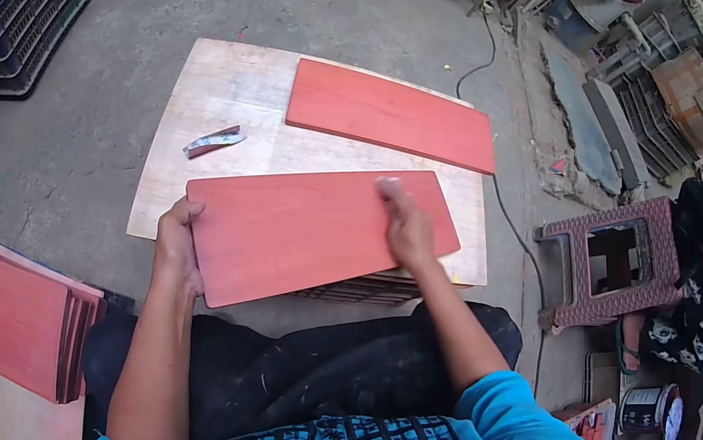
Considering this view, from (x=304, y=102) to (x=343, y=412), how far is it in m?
0.483

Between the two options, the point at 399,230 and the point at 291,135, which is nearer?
the point at 399,230

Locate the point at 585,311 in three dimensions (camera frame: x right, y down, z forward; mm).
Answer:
(695, 272, 840)

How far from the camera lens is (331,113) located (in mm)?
584

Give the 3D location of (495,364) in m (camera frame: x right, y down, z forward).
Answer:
(0.176, 0.177, 0.375)

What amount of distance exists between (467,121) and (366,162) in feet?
0.804

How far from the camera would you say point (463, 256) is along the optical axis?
0.592 metres

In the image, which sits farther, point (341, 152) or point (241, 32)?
point (241, 32)

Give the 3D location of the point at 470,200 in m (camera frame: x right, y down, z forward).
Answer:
(0.223, -0.037, 0.630)

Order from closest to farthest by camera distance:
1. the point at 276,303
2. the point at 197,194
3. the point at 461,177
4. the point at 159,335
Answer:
the point at 159,335 → the point at 197,194 → the point at 461,177 → the point at 276,303

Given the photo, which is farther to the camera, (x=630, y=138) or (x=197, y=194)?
(x=630, y=138)

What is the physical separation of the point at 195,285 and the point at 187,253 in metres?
0.033

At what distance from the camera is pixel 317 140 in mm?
576

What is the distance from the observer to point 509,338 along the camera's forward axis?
0.497 meters

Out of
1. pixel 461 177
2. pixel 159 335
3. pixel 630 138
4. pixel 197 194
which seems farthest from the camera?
pixel 630 138

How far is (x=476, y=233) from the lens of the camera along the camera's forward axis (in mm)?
615

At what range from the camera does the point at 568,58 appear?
1.410 meters

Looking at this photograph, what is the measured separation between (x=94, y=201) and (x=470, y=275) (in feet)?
2.917

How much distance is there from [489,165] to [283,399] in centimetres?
56.6

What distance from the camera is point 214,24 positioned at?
0.977 meters

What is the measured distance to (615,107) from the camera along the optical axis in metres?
1.317

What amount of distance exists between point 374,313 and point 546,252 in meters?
0.699

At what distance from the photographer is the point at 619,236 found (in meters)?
1.000
